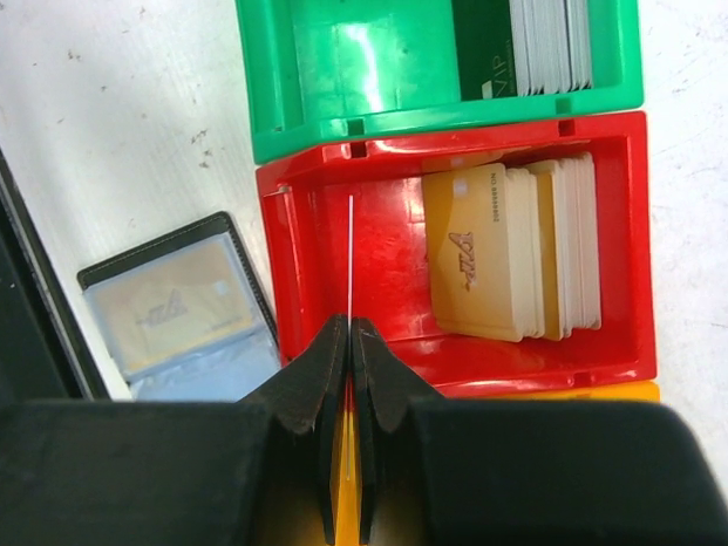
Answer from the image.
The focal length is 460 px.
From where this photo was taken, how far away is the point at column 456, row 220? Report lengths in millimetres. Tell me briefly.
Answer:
Approximately 258 millimetres.
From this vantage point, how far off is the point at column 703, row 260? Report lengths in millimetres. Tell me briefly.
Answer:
Estimated at 281 millimetres.
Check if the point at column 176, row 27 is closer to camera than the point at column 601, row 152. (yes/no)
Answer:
no
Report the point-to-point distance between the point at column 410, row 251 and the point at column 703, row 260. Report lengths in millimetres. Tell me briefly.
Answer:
Just about 179 millimetres.
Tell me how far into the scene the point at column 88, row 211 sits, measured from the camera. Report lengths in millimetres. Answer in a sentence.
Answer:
I'd say 280 millimetres.
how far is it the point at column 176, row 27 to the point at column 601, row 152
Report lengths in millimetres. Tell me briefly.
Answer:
Around 245 millimetres, point to point.
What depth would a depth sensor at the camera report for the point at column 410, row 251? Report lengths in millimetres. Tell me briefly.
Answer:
Around 279 millimetres.
